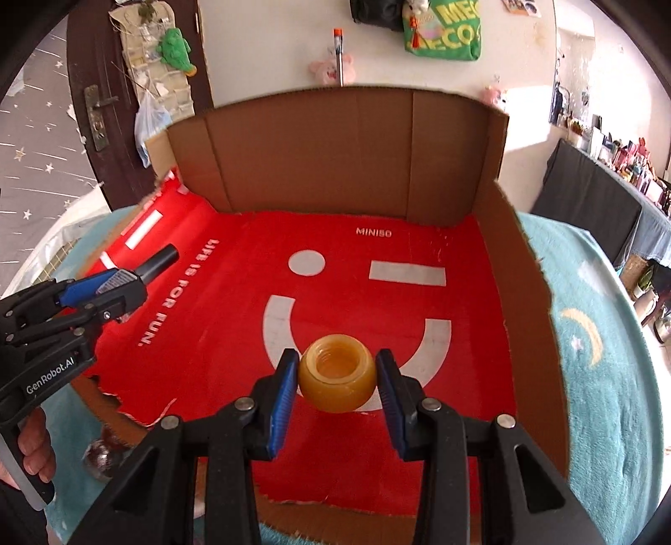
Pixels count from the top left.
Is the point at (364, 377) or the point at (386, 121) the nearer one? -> the point at (364, 377)
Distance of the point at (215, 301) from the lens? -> 20.2 cm
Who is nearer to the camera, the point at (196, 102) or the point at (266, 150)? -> the point at (266, 150)
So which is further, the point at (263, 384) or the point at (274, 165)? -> the point at (274, 165)
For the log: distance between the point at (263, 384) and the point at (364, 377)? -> 4.0 cm
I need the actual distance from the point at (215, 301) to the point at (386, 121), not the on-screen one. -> 21.3 cm
